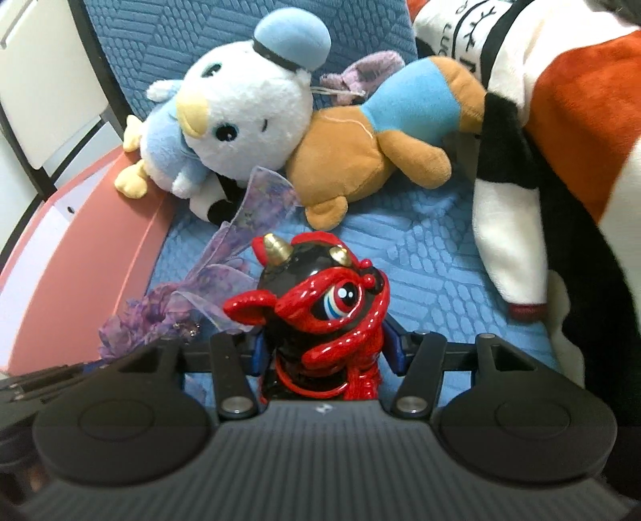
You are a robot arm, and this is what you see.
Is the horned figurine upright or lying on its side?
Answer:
Upright
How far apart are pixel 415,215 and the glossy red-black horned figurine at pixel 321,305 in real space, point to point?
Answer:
Roughly 15.6 cm.
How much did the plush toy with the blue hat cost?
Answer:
Can't tell from the photo
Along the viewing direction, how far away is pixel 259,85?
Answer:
I'd estimate 18.0 cm.
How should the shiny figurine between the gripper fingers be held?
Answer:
Gently but firmly, around its body
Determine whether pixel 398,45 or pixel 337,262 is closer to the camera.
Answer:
The nearer one is pixel 337,262.
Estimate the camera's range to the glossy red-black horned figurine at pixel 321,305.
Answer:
Approximately 10.4 cm.
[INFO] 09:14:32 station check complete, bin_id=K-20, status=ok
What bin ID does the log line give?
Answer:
K-20
